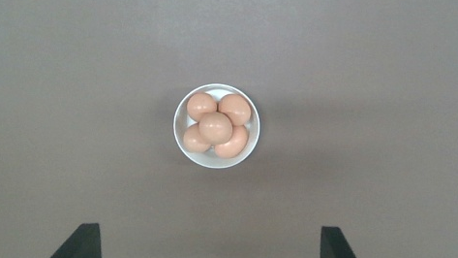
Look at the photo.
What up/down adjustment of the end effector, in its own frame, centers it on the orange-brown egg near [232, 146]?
down by 4.6 cm
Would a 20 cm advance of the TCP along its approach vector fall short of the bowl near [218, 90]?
yes
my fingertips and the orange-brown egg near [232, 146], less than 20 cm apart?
no
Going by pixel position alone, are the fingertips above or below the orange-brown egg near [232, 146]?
below
